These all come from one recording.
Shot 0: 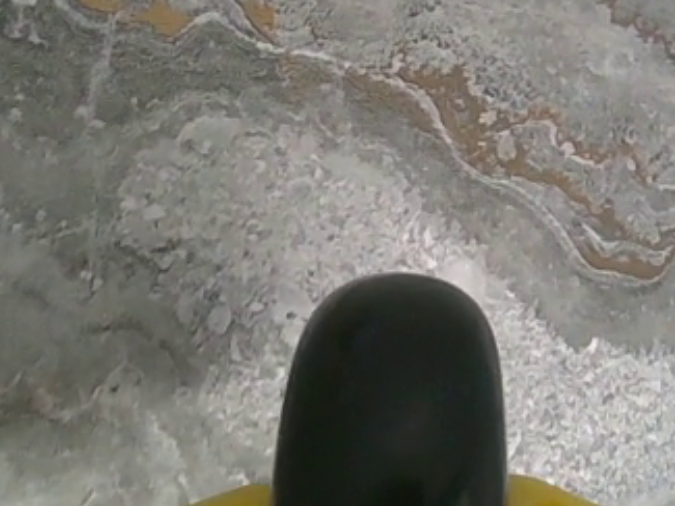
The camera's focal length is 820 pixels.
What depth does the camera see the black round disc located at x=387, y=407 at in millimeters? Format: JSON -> {"estimate_mm": 68}
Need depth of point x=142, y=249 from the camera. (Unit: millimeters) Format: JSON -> {"estimate_mm": 117}
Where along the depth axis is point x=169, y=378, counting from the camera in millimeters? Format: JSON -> {"estimate_mm": 120}
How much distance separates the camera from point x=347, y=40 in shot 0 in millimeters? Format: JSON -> {"estimate_mm": 133}
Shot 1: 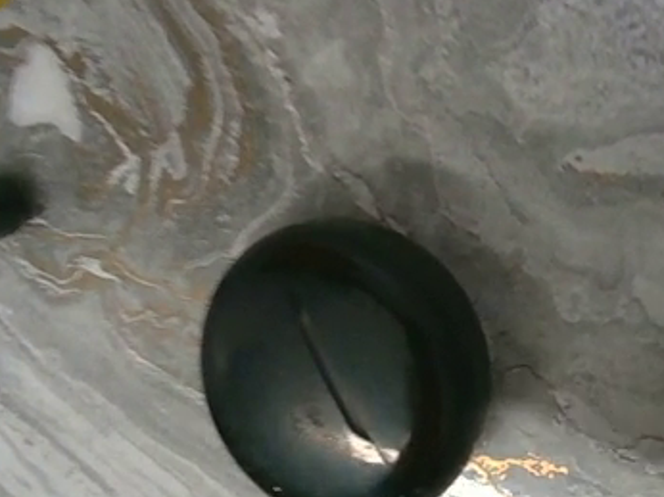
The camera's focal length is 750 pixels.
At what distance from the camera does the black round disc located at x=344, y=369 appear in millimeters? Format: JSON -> {"estimate_mm": 108}
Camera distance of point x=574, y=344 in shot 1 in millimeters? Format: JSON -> {"estimate_mm": 111}
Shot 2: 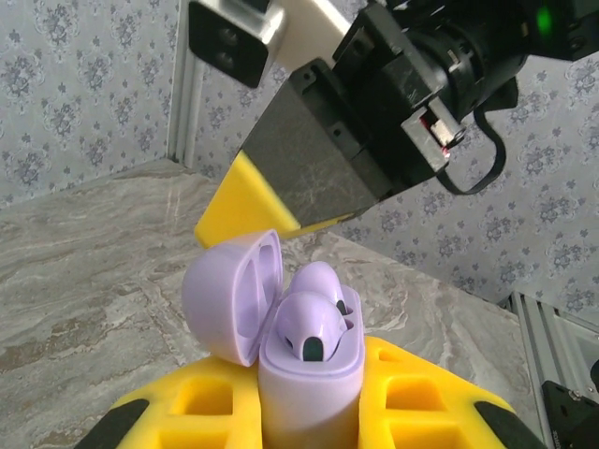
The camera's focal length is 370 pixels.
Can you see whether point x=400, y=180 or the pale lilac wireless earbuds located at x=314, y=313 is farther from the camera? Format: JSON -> {"estimate": "point x=400, y=180"}
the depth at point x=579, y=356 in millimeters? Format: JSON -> {"estimate_mm": 542}
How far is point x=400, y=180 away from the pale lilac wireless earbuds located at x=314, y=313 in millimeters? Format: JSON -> {"estimate_mm": 100}
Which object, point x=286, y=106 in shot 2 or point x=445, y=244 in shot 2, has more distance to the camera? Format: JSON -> {"estimate": "point x=445, y=244 in shot 2"}
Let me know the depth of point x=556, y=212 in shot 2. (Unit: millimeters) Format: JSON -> {"estimate_mm": 591}
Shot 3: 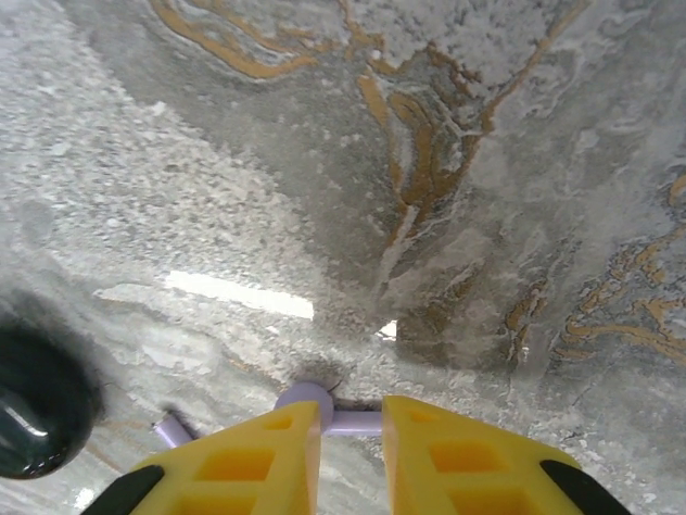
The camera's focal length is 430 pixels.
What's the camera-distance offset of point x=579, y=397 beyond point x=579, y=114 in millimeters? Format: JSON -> {"estimate_mm": 23}
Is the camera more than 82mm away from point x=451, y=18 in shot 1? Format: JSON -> {"estimate": true}
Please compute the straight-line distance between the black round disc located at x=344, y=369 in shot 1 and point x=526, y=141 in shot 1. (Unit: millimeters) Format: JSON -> {"estimate_mm": 43}
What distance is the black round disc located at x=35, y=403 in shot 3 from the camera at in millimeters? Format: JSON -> {"estimate_mm": 116}
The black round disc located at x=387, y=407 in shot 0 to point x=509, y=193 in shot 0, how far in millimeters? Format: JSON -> {"estimate_mm": 94}
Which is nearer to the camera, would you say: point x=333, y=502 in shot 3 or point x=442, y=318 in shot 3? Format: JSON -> {"estimate": "point x=442, y=318 in shot 3"}
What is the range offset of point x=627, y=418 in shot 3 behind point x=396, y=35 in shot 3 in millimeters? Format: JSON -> {"estimate_mm": 21}
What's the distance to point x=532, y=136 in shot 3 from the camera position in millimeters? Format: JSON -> {"estimate_mm": 79}
